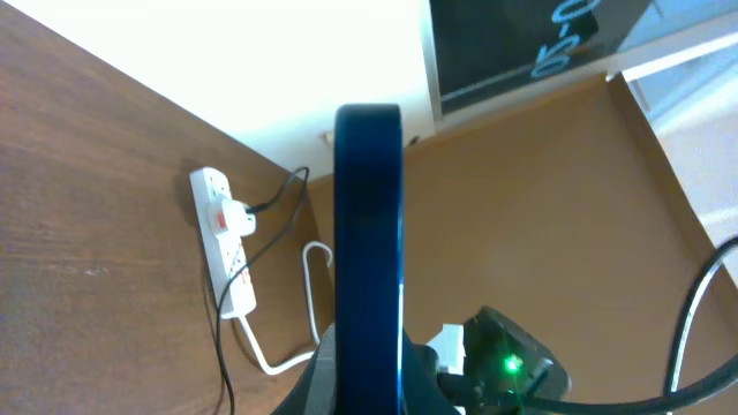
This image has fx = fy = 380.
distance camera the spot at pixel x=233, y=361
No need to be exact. about 19 inches
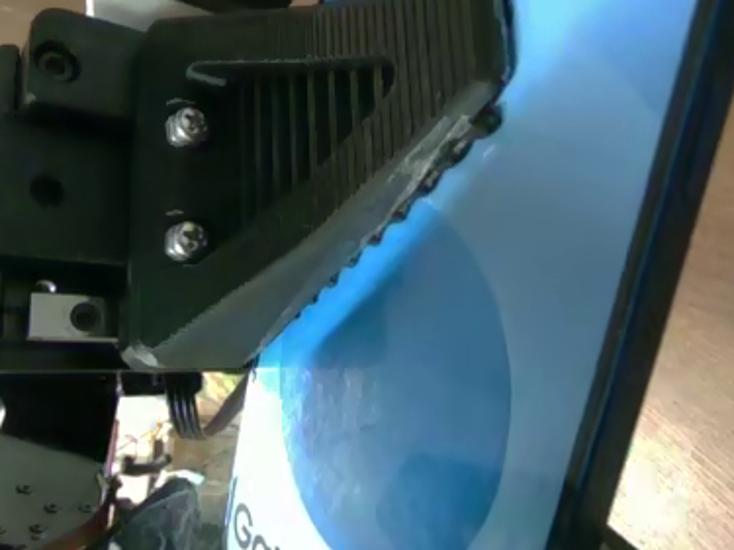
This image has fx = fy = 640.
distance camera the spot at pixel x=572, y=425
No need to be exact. about 3 inches
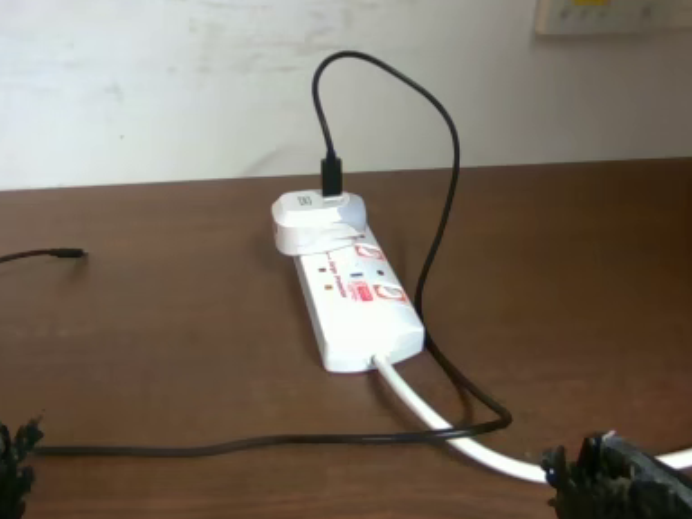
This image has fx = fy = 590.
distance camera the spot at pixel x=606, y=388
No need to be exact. about 14 inches
